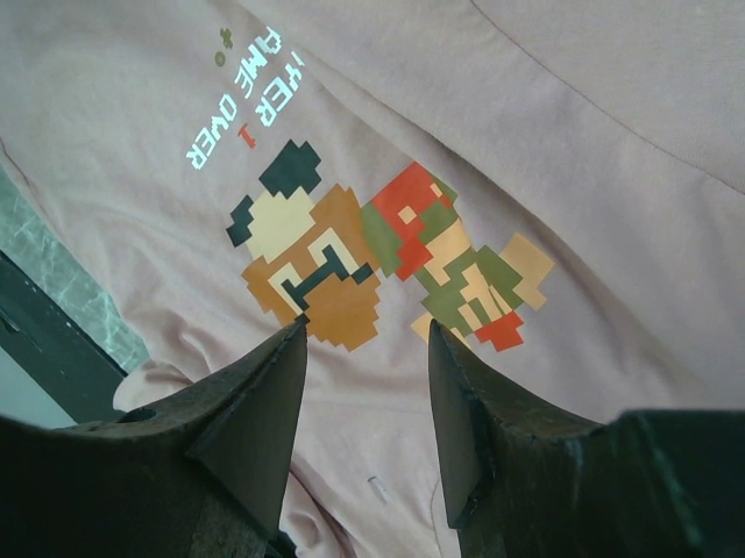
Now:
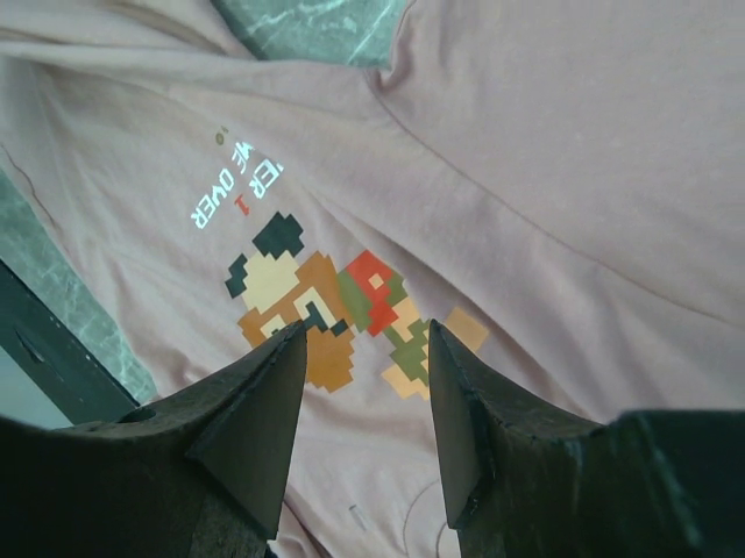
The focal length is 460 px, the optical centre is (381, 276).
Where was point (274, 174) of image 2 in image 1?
[286, 95]
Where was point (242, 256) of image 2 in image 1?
[247, 198]
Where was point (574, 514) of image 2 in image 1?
on the gripper
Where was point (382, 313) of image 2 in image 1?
[413, 252]
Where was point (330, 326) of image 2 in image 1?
[351, 272]
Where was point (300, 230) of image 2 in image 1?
[317, 161]
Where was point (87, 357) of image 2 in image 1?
[68, 324]
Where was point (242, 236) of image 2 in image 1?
[247, 174]
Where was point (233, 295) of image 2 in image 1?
[236, 244]
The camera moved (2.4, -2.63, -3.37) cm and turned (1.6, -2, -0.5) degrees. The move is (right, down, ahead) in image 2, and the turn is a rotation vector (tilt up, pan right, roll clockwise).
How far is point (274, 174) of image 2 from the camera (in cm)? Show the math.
Same point in image 1: (286, 95)
Lens distortion: small
Without the rotation = (286, 95) rotated by (-1.6, 2, 0.5) degrees = (305, 110)
Disparity in y = 110 - 174 = -64 px
Pixels from centre = 110 - 276 = -166 px
Depth = (focal length * move down - pixels from centre * move ahead) / disparity = (460 * (-2.63) - (-166) * (-3.37)) / (-64) = (-1209.8 - 559.42) / (-64) = -1769.22 / (-64) = 27.6 cm
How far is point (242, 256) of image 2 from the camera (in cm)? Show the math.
Same point in image 1: (247, 198)
Lens distortion: small
Without the rotation = (247, 198) rotated by (-1.6, 2, 0.5) degrees = (265, 211)
Disparity in y = 211 - 256 = -45 px
Pixels from centre = 211 - 276 = -65 px
Depth = (focal length * move down - pixels from centre * move ahead) / disparity = (460 * (-2.63) - (-65) * (-3.37)) / (-45) = (-1209.8 - 219.05) / (-45) = -1428.85 / (-45) = 31.8 cm
